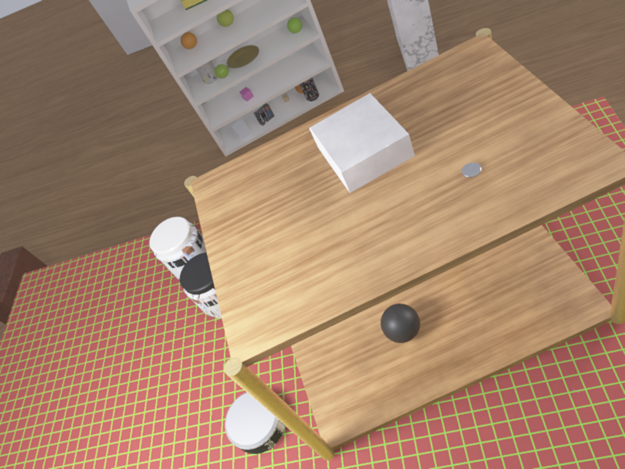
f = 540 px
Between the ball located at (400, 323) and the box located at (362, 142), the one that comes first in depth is the box.
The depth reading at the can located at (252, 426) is 76.6 centimeters.
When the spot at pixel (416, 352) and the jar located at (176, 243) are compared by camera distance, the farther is the jar located at (176, 243).
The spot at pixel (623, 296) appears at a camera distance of 66.0 centimeters.
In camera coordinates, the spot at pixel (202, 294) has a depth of 88.9 centimeters.
